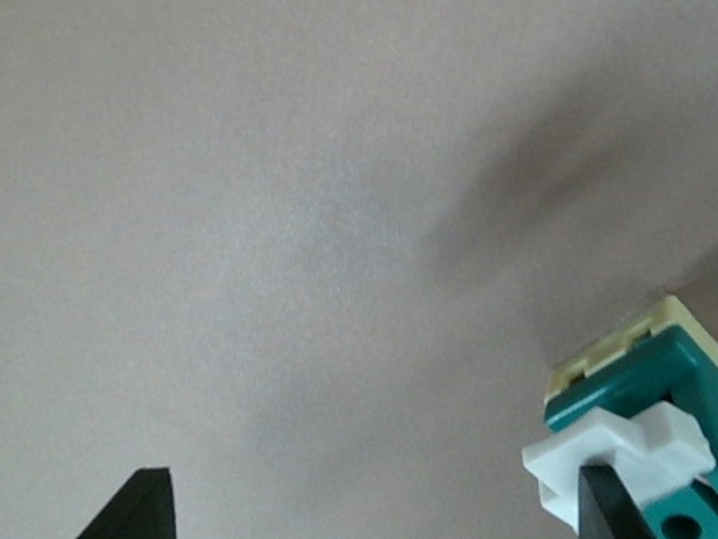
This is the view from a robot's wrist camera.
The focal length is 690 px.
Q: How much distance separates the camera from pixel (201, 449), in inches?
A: 10.7 in
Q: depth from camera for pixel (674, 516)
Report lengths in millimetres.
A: 157 mm
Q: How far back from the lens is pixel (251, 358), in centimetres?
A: 24.4 cm
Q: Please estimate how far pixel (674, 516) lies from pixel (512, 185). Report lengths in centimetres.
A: 9.0 cm
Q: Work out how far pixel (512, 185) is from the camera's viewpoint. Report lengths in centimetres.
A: 18.4 cm
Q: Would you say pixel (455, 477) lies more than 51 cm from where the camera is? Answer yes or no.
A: no
